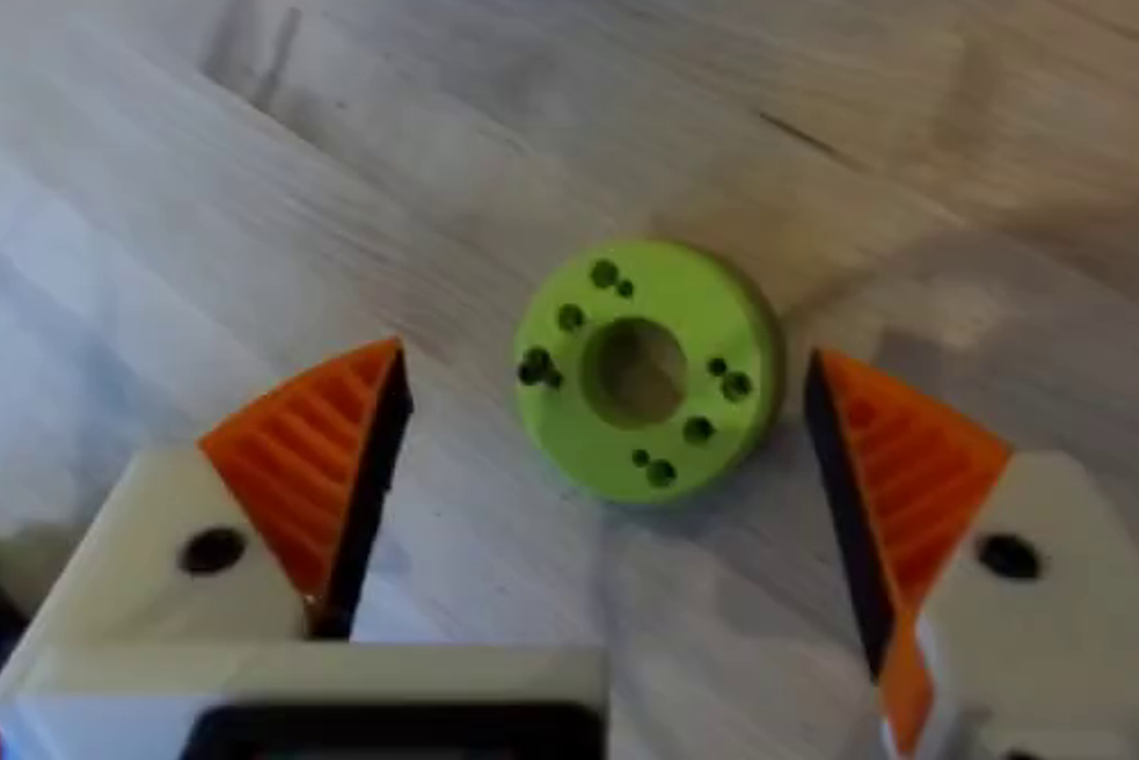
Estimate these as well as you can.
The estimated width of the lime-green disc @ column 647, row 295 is 3.4 in.
